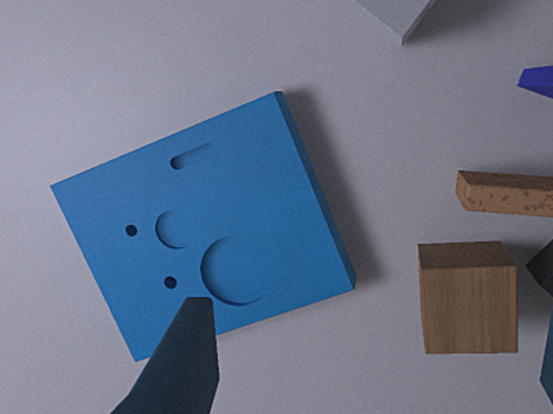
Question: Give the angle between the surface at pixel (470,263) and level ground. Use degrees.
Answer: 88°

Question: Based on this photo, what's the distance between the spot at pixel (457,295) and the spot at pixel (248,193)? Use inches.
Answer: 4 in

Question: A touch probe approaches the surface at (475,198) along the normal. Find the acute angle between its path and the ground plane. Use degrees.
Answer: 89°

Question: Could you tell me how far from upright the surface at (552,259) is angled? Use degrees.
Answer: 0°

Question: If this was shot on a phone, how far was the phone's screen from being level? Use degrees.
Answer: 17°

